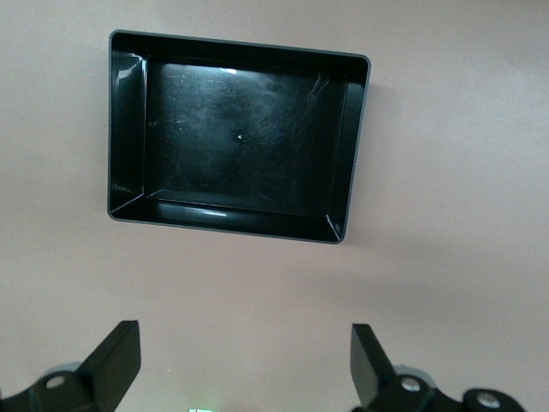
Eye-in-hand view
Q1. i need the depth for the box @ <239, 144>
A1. about 55.2 cm

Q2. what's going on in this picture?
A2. an empty black rectangular tray sits on a plain pale surface, with two dark gripper fingers poking in at the bottom of the view.

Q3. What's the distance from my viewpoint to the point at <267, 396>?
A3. about 64.9 cm

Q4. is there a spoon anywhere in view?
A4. no, there isn't.

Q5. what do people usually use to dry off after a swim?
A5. a towel

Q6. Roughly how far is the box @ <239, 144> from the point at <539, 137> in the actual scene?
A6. about 45.5 cm

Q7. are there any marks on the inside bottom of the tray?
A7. yes, it has light scuffs and scratches.

